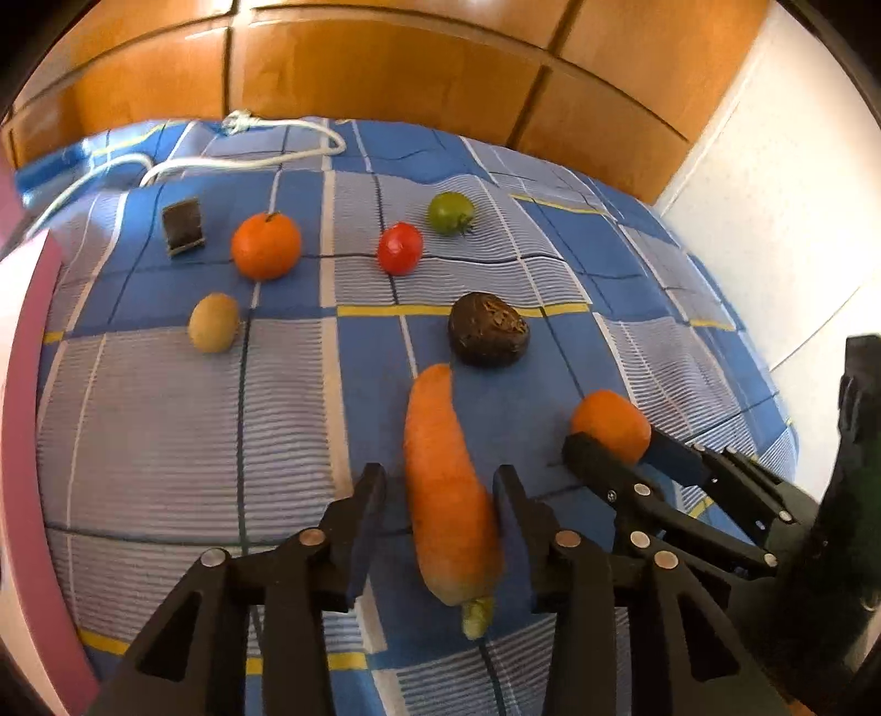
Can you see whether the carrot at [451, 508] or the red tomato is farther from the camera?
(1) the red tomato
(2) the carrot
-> 1
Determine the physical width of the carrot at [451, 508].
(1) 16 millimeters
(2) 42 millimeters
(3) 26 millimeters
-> 3
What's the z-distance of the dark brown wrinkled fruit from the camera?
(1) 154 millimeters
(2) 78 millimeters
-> 1
